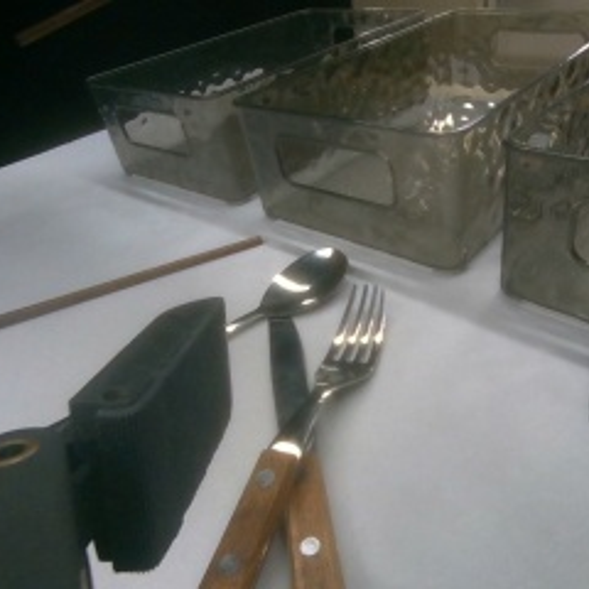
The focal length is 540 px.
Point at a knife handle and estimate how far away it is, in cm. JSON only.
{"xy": [310, 523], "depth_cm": 16.3}
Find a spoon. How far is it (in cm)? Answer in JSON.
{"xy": [303, 285], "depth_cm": 27.7}
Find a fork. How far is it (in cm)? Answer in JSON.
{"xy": [349, 361], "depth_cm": 23.4}
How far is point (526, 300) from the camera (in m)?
0.26
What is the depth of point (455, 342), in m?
0.24
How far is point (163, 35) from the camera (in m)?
0.64
